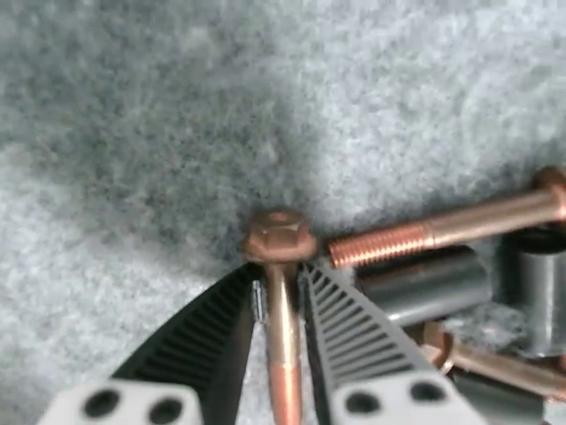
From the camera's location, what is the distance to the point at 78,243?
11.9 centimetres

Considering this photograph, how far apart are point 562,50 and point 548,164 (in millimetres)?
33

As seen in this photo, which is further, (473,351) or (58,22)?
(473,351)

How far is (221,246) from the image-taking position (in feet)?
0.402

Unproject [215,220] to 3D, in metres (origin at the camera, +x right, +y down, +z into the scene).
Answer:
(-0.020, 0.002, 0.119)

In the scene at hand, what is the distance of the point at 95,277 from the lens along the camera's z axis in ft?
0.400

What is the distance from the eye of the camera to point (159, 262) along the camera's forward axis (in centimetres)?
12.2

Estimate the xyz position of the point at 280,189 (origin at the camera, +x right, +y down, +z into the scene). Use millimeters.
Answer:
(-1, -8, 118)

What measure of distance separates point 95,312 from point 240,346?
0.168 ft

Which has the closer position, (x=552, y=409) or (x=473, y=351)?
(x=473, y=351)

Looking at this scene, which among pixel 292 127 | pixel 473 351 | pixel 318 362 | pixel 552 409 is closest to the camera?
pixel 318 362

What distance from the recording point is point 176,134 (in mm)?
112

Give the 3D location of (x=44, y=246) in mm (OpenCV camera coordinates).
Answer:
(-70, 9, 118)

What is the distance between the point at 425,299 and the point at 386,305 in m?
0.012

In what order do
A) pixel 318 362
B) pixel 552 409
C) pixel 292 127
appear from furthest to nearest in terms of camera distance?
pixel 552 409, pixel 292 127, pixel 318 362

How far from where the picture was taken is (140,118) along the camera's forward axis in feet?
0.360

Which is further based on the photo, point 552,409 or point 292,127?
point 552,409

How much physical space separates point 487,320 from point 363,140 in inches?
2.89

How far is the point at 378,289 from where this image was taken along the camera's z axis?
126mm

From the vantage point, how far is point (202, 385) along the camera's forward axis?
0.267ft

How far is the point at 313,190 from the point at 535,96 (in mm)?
69

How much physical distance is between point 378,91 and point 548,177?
59 mm

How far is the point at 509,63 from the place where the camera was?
0.112 m
